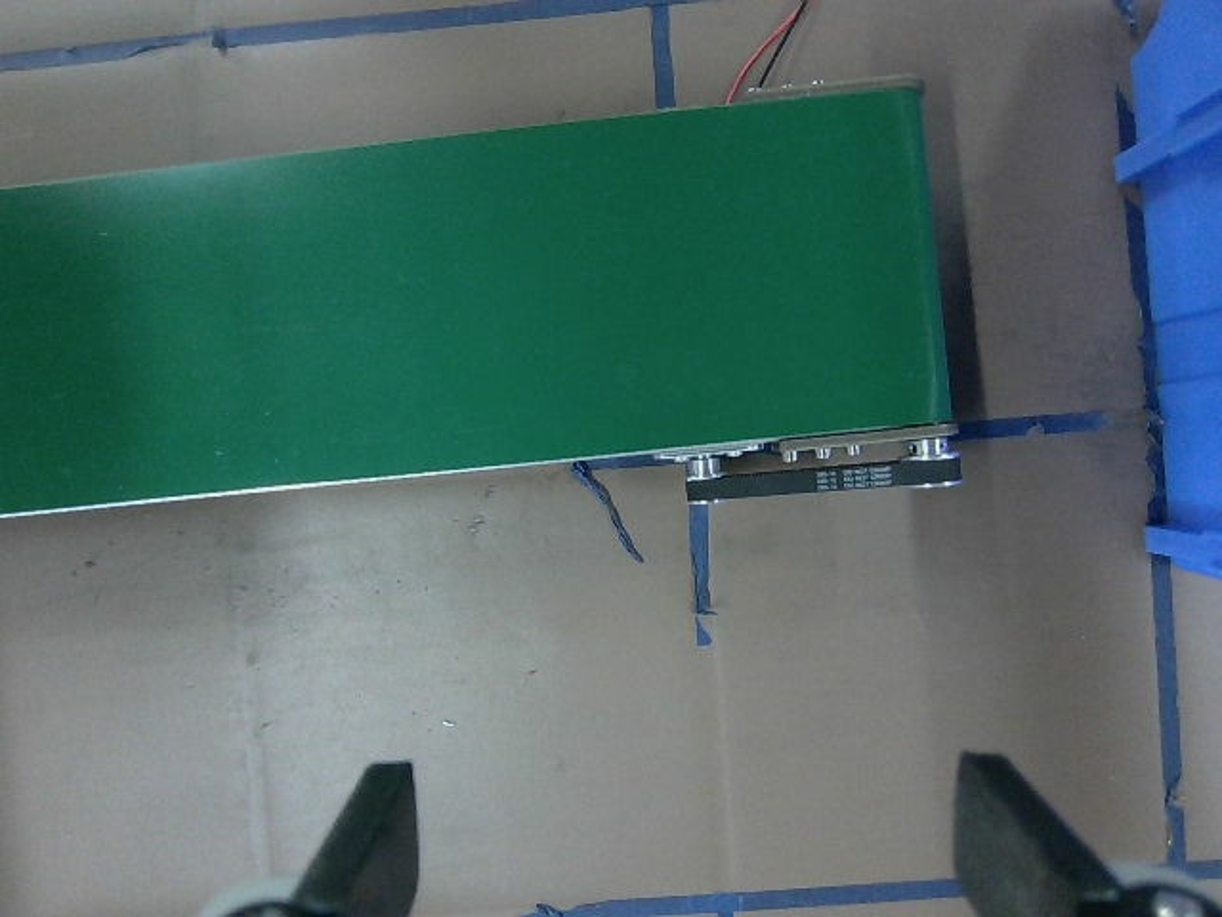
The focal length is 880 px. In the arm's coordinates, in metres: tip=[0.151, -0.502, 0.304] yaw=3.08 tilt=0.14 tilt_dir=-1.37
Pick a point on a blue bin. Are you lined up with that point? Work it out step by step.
Blue bin: pixel (1173, 161)
Where the gripper would land: (663, 595)
Offset right in the picture ≈ 0.239 m
Offset up in the picture ≈ 0.203 m
Picture right, in the arm's axes = (cos(yaw), sin(yaw)) = (cos(3.08), sin(3.08)) = (-0.998, 0.062)
Picture up, in the arm's axes = (-sin(yaw), cos(yaw)) = (-0.062, -0.998)
Move = offset right * picture right + offset up * picture up = 0.239 * (-0.998, 0.062) + 0.203 * (-0.062, -0.998) = (-0.251, -0.188) m
Target = tip + move = (0.151, -0.502) + (-0.251, -0.188) = (-0.100, -0.690) m
Length of the move = sqrt((-0.251)^2 + (-0.188)^2) = 0.314 m
Lined up (within 0.02 m)? 0.314 >= 0.02, so no
